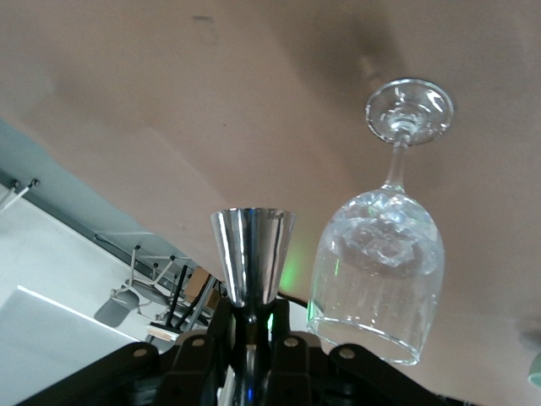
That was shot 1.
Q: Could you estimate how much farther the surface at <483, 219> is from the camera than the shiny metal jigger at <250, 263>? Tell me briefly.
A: About 204mm.
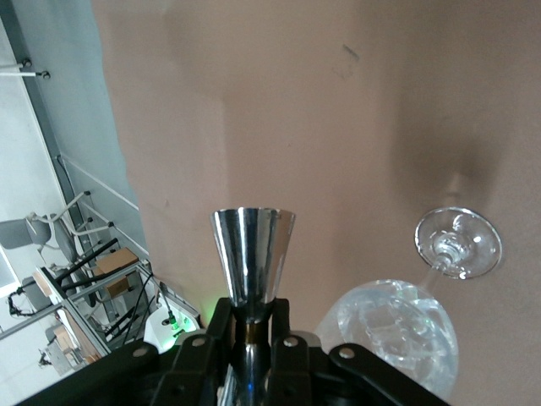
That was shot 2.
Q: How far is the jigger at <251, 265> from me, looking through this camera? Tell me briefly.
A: Roughly 141mm.
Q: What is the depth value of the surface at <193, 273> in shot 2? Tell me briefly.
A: Looks like 677mm.
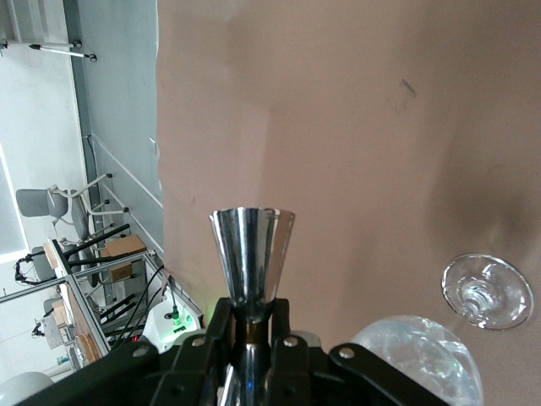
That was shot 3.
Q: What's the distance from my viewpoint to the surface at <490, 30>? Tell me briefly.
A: Somewhere near 238mm.
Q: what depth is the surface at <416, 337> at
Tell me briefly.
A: Maybe 202mm.
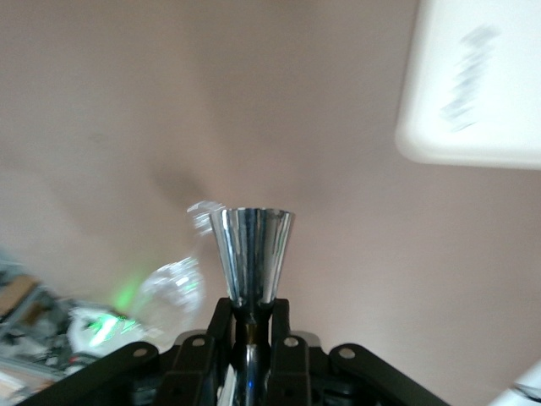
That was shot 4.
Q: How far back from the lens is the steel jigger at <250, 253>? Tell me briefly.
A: 141mm or so.
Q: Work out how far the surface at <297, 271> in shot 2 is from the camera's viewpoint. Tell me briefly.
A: About 449mm.
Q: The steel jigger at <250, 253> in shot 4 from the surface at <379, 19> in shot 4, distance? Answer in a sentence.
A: My estimate is 230mm.
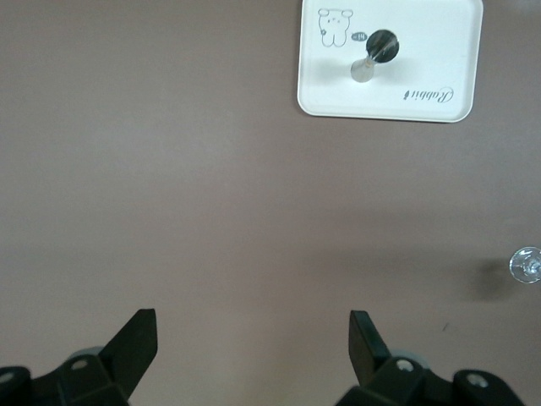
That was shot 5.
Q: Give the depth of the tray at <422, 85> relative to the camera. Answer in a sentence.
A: That's 576mm.
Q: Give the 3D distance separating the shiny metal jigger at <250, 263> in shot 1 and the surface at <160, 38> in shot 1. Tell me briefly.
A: Estimated: 259mm.
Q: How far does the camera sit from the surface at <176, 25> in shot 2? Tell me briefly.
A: Approximately 424mm.
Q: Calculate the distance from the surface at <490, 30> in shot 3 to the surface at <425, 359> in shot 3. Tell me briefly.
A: Straight line: 235mm.
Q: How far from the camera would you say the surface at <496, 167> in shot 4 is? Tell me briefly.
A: Maybe 328mm.
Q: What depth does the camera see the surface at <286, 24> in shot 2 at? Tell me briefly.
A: Somewhere near 315mm.
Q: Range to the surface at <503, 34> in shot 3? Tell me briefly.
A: Depth: 233mm.
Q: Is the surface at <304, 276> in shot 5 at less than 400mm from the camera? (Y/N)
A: N
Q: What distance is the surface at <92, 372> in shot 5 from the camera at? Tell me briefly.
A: Maybe 102mm.
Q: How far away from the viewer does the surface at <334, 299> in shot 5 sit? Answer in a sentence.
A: I'd say 623mm.
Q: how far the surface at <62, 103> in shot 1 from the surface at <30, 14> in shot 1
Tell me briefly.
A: Around 135mm, point to point.
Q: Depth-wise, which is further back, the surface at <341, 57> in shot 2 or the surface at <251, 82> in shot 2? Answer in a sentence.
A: The surface at <251, 82> in shot 2 sits farther back.
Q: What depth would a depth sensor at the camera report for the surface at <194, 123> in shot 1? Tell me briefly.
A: 386mm, roughly.
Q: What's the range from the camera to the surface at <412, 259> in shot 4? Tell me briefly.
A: Estimated at 457mm.
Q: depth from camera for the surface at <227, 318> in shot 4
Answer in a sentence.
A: I'd say 141mm.
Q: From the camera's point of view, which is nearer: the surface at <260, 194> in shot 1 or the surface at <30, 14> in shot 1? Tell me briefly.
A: The surface at <30, 14> in shot 1, I think.
